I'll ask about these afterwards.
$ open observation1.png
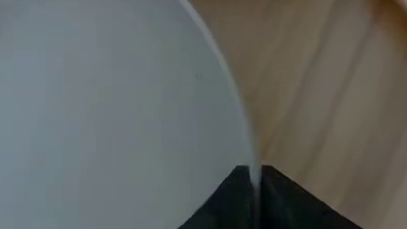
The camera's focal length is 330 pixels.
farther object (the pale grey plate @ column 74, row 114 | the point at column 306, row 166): the point at column 306, row 166
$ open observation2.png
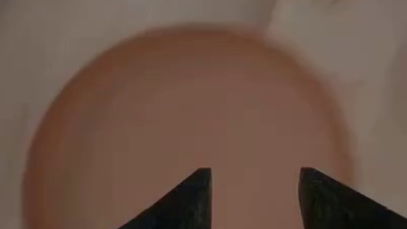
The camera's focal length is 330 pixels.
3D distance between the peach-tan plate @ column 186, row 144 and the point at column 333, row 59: 12 centimeters
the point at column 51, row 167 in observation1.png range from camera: 14 centimeters
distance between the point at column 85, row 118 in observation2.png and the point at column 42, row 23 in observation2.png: 6 centimeters
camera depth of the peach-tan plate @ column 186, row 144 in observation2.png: 21 centimeters
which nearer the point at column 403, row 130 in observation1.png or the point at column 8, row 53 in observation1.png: the point at column 8, row 53 in observation1.png
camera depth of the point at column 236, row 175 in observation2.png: 22 centimeters
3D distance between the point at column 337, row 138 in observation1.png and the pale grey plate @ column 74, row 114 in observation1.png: 14 centimeters
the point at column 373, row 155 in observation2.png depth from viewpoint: 24 centimeters
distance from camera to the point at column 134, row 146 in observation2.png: 20 centimeters
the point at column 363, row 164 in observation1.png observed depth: 18 centimeters
